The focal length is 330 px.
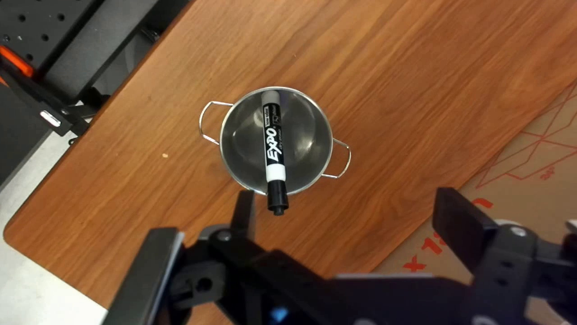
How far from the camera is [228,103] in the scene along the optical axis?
0.336m

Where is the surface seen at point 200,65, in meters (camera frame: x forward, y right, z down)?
(0.326, -0.087, -0.097)

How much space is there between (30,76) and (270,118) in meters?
0.249

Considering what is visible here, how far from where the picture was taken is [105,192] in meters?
0.350

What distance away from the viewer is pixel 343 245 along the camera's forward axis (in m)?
0.385

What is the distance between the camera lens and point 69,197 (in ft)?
1.143

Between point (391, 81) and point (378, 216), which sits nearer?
point (391, 81)

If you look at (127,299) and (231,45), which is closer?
(127,299)

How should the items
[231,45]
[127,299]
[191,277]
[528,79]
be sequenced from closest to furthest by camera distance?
[127,299]
[191,277]
[231,45]
[528,79]

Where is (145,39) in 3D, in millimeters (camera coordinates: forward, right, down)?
(349, -152, -132)

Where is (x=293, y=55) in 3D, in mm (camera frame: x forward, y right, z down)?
(327, 5, -107)

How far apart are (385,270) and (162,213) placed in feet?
0.854

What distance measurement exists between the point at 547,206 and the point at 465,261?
0.200m

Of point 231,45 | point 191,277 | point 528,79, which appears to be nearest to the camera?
point 191,277

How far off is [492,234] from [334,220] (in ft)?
0.851

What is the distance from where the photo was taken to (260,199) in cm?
36.6

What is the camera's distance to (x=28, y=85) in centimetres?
32.8

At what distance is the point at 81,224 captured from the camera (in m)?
0.356

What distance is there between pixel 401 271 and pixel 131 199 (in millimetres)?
303

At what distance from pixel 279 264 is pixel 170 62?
288mm

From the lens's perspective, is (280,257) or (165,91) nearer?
(280,257)

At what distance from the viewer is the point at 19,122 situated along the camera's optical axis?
0.352 metres

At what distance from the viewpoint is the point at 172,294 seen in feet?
0.305
